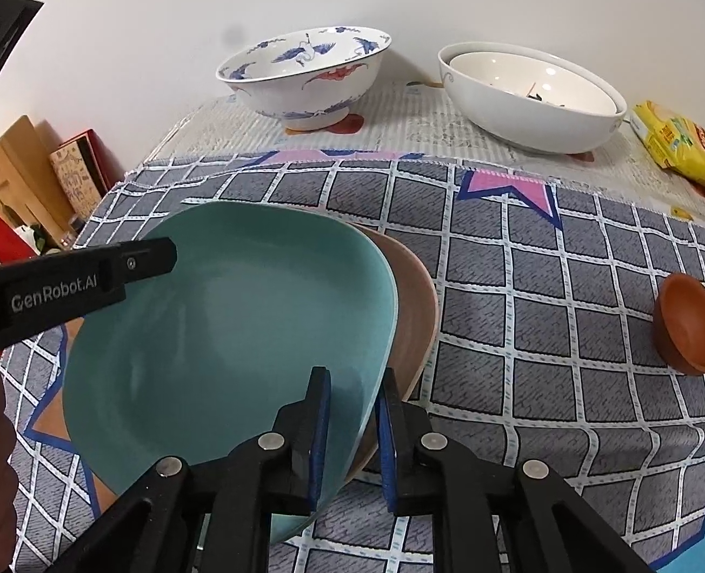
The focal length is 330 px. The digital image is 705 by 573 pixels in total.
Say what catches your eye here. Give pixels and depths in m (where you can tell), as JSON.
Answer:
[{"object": "brown plate", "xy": [413, 314], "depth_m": 0.141}, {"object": "small brown cup", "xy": [692, 325]}, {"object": "blue crane-patterned bowl", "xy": [303, 77], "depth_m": 0.228}, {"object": "teal plate", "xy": [227, 336], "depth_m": 0.148}]

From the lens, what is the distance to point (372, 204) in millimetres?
224

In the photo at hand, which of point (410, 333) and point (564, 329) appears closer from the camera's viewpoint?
point (410, 333)

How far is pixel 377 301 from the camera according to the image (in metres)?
0.132

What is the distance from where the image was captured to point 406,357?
0.431 feet

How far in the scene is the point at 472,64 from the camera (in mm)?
294

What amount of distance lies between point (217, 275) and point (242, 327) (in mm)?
33

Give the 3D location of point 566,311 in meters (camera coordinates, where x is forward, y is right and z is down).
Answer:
(0.170, 0.129, 0.014)

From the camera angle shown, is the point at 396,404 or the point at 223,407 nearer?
the point at 396,404

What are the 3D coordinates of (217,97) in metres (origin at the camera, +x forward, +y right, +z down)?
(0.415, -0.204, -0.287)

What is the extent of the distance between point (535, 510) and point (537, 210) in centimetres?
21.6

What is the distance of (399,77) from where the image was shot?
366 millimetres

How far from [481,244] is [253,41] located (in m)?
0.399

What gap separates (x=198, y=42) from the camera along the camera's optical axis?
344mm

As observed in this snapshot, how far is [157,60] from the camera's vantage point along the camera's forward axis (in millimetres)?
363

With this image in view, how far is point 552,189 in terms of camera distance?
8.49 inches

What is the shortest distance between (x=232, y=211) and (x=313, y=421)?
0.379 feet

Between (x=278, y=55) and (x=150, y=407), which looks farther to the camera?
(x=278, y=55)
